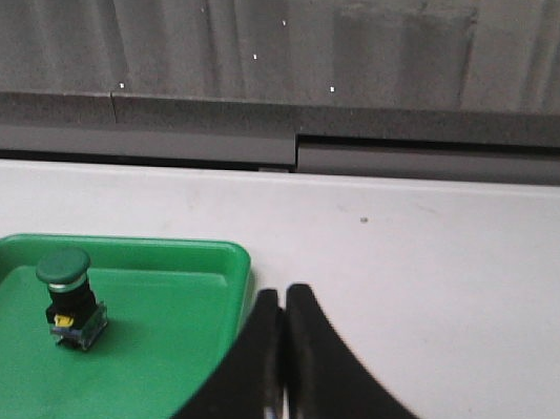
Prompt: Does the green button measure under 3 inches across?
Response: Yes.

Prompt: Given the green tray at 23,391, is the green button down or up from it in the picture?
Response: Up.

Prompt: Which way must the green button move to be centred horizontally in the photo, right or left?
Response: Right.

